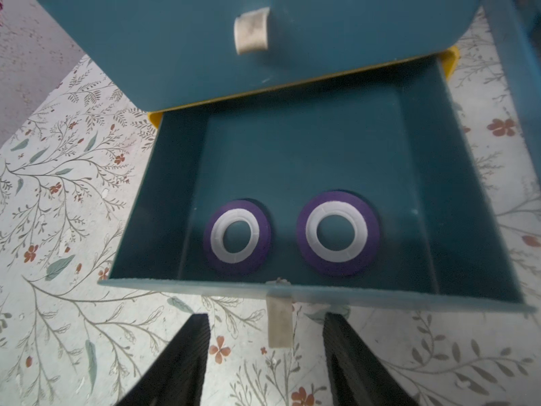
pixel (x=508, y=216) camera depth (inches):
6
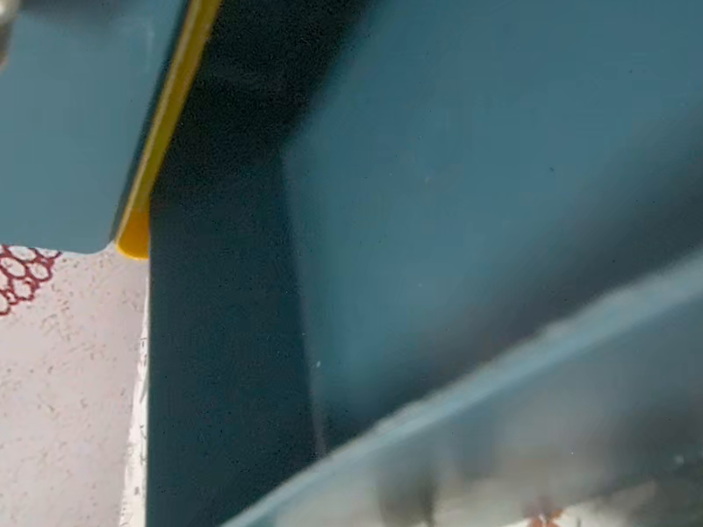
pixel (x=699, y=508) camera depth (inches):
4
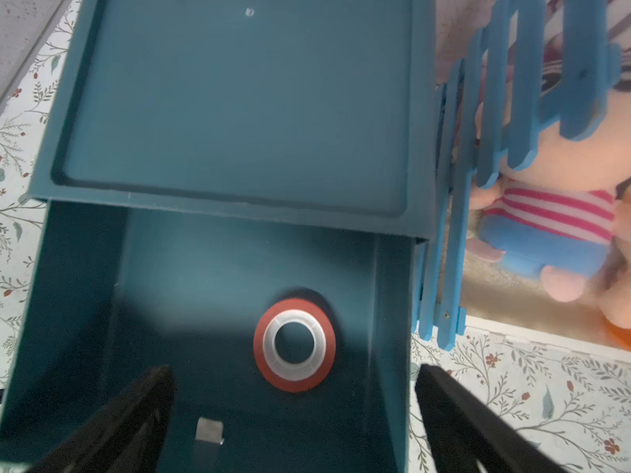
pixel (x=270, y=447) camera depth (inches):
6
